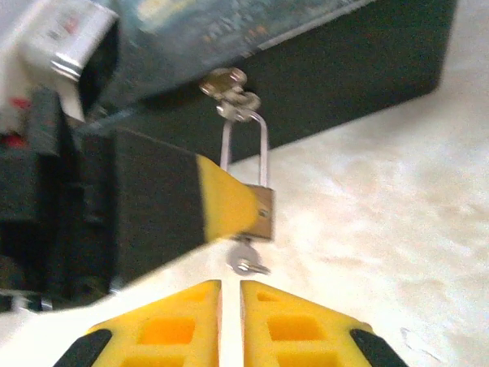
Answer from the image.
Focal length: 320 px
> A graduated filter darkens the photo progressively toward its bottom edge. Which of the clasp at (227, 91) or the brass padlock at (261, 213) gets darkened more?
The brass padlock
> With scissors working up from the picture's bottom, which of the clasp at (227, 91) or the brass padlock at (261, 213) do they reach first?
The brass padlock
